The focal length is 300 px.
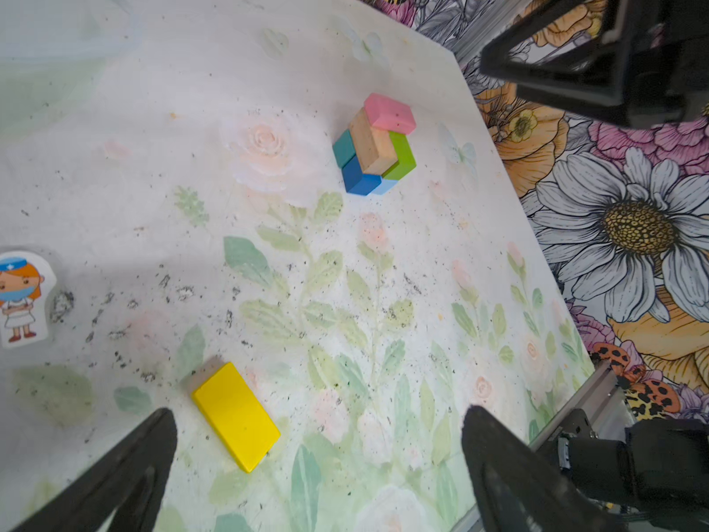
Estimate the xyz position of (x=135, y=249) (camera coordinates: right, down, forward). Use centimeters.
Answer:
(-15.7, -1.1, 19.7)

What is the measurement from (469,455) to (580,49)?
0.28 meters

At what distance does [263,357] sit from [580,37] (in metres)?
0.81

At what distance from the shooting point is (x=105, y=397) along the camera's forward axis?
16.5 cm

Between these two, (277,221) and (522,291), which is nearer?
(277,221)

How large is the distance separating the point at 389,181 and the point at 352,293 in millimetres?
137

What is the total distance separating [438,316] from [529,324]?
8.72 inches

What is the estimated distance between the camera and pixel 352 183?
34.2 cm

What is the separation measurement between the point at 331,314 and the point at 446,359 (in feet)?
0.53

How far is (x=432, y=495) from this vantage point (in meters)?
0.29

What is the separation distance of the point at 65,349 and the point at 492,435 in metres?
0.22

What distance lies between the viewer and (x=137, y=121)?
0.22 metres

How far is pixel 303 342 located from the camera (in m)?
0.26

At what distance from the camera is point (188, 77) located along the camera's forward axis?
0.872 feet

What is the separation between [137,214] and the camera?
203 mm

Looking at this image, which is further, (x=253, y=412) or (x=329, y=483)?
(x=329, y=483)

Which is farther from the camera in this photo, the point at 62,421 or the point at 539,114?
the point at 539,114

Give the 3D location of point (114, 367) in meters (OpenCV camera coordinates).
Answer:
(-0.149, 0.059, 0.172)

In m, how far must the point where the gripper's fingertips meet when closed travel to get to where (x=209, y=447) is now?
0.14

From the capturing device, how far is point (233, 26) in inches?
12.69

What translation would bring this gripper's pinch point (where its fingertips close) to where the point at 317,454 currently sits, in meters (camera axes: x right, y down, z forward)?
(-0.018, 0.089, 0.142)

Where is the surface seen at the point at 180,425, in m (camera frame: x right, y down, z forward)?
(-0.114, 0.097, 0.186)

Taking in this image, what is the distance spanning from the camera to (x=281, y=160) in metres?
0.30

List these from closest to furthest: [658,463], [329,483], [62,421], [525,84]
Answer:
[62,421] < [525,84] < [329,483] < [658,463]

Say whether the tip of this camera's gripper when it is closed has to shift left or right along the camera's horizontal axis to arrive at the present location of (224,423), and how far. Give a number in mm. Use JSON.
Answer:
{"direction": "left", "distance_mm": 74}

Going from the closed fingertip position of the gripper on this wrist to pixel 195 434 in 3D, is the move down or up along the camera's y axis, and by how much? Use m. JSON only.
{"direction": "down", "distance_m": 0.056}

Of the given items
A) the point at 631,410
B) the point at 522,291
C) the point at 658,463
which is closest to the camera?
the point at 658,463
